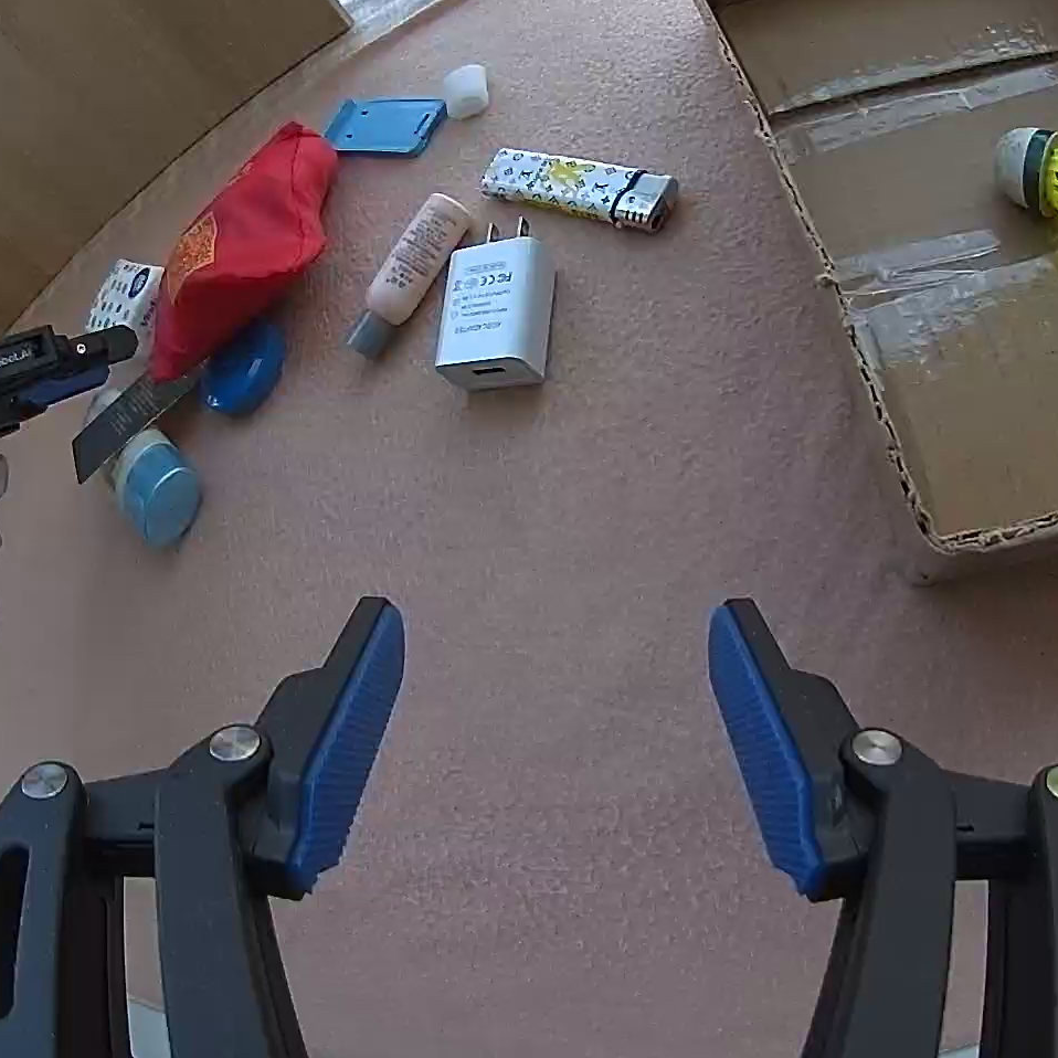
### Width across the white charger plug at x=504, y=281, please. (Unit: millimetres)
Somewhere near 37 mm.

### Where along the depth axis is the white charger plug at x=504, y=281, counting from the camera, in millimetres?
It's 225 mm away.

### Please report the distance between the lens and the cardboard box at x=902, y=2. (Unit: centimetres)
It's about 21.2 cm away.

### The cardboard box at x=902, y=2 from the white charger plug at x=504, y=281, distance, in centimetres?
Close to 20.6 cm.

